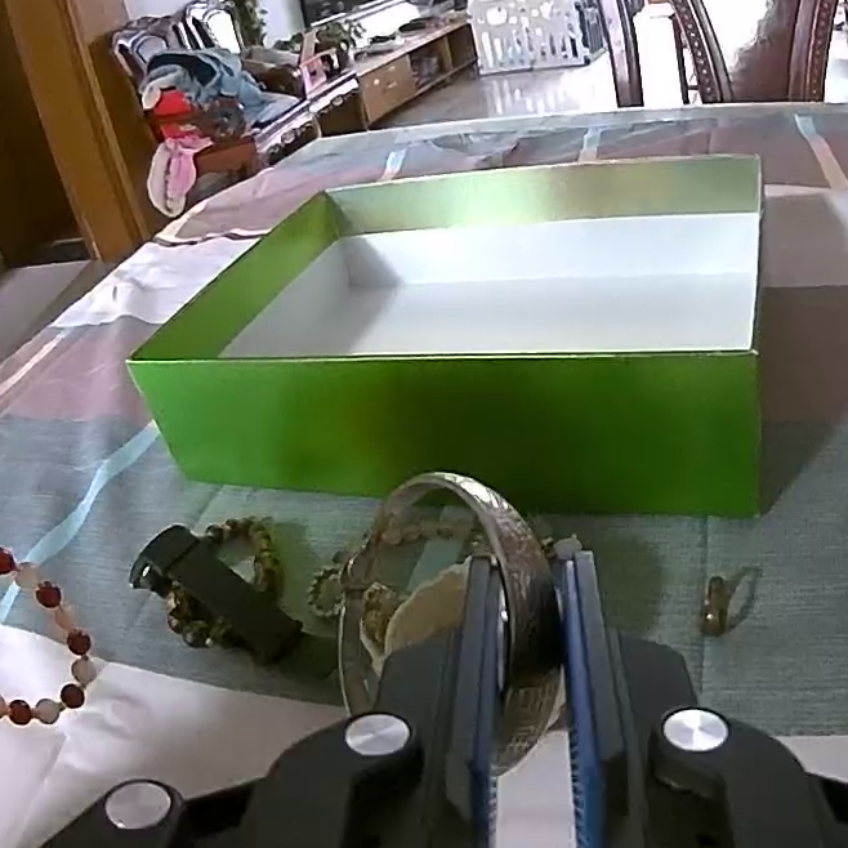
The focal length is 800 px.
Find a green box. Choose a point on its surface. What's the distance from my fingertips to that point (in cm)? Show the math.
Where the fingertips would meet: at (543, 597), depth ~ 12.9 cm
Green box: at (480, 276), depth ~ 49.1 cm
Forward = object depth - fingertip depth = 49.1 - 12.9 = 36.2 cm
Right of the fingertips ~ -3.6 cm
Down from the fingertips ~ -10.0 cm
Straight-line distance = sqrt(forward**2 + right**2 + down**2) = sqrt(36.2**2 + (-3.6)**2 + (-10.0)**2) = 37.7 cm
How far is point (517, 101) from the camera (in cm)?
418.0
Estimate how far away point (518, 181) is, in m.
0.456
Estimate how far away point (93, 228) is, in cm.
317.1
